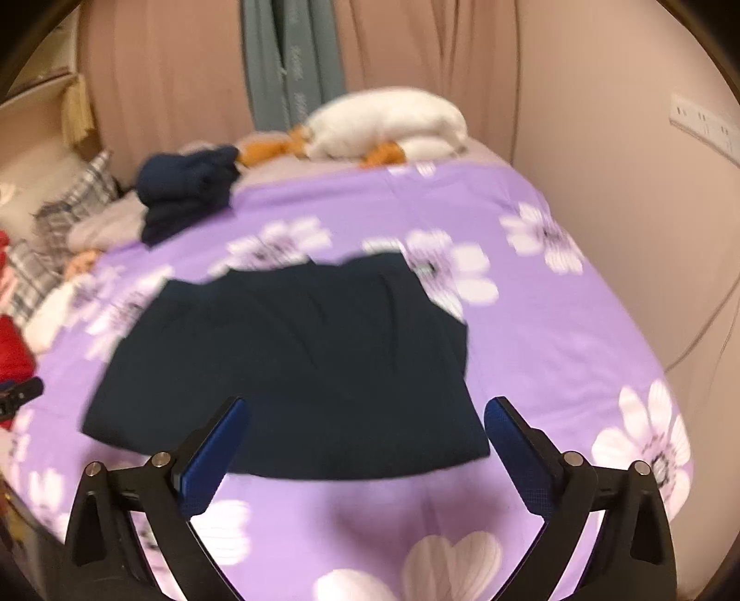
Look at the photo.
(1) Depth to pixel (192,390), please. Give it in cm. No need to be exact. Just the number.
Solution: 31
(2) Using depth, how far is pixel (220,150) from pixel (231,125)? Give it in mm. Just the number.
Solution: 668
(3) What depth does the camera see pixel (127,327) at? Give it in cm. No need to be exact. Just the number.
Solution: 42
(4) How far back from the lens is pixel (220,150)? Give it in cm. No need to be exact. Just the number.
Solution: 64
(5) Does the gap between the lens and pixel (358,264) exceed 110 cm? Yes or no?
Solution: No.
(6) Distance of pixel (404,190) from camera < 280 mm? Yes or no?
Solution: No.
